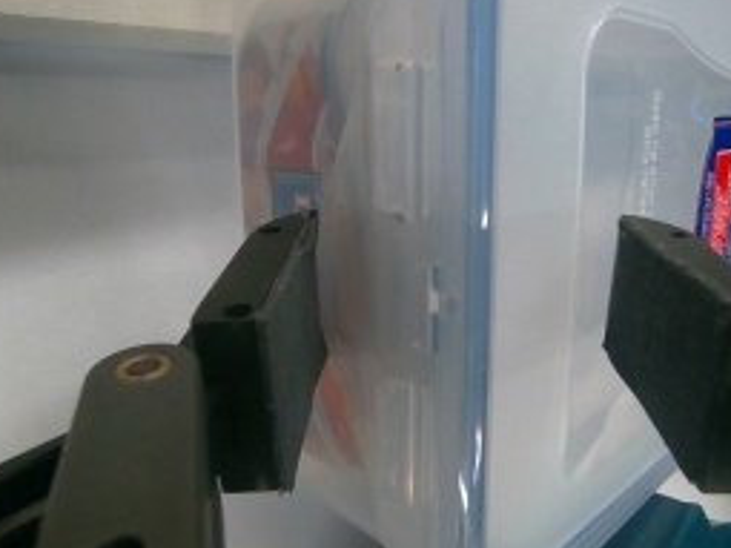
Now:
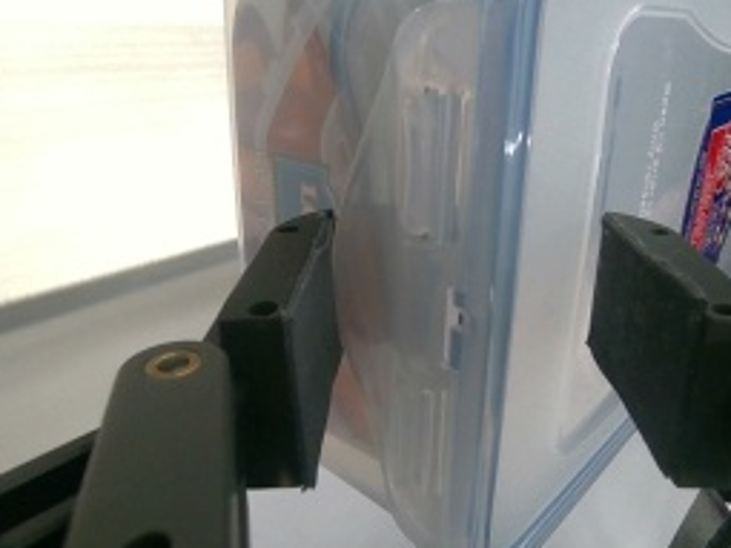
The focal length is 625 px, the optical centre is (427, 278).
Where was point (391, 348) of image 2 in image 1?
moved
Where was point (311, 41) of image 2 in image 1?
moved
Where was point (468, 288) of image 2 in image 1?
moved
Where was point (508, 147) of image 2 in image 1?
moved
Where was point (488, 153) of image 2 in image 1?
moved
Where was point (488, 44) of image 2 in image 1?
moved
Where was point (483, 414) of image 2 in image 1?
moved
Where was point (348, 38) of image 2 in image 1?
moved
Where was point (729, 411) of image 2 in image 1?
on the gripper
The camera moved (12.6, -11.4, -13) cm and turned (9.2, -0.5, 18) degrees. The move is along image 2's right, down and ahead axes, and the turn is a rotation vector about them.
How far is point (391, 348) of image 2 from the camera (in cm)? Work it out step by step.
Same point in image 1: it moved, so can't triangulate
Depth ≈ 12.3 cm
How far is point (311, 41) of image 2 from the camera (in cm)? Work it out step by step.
Same point in image 1: it moved, so can't triangulate
Depth ≈ 12.3 cm
